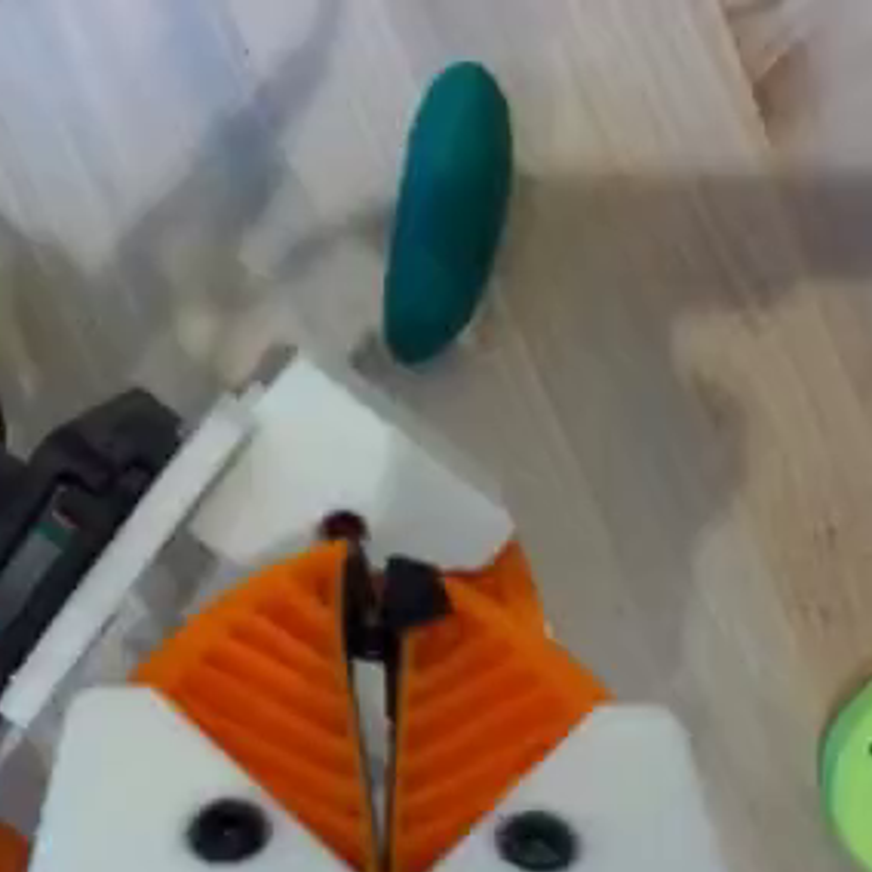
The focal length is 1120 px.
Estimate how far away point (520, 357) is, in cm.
37.3
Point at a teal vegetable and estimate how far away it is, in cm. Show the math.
Position in the image: (452, 204)
Edges: (425, 361), (477, 65)
Size in pixels = sqrt((477 - 425)^2 + (361 - 65)^2) = 301 px
Physical size ≈ 8.9 cm
Depth = focal length * physical size / size in pixels = 1120 * 8.9 / 301 = 33.1 cm
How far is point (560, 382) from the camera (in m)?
0.373
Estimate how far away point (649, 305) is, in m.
0.363
